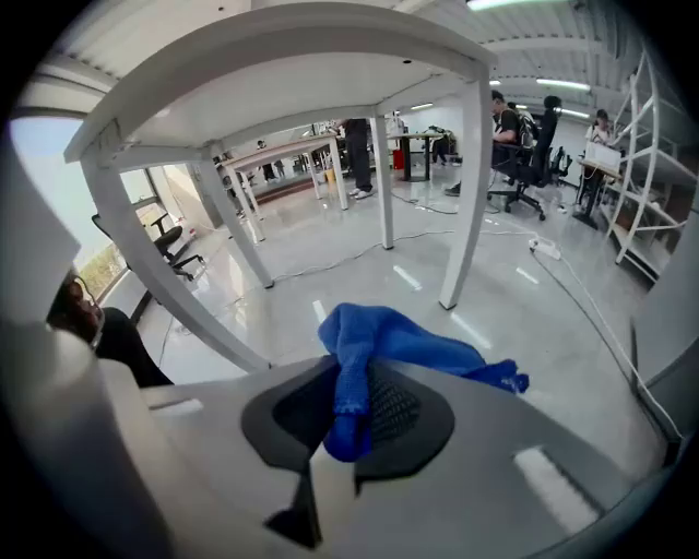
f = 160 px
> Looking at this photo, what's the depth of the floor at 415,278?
~0.735 m
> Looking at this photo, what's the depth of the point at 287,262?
~1.033 m
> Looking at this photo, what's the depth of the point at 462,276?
~0.477 m
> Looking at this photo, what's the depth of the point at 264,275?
~0.812 m
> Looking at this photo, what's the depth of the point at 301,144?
~1.150 m
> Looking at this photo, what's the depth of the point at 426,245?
~0.928 m
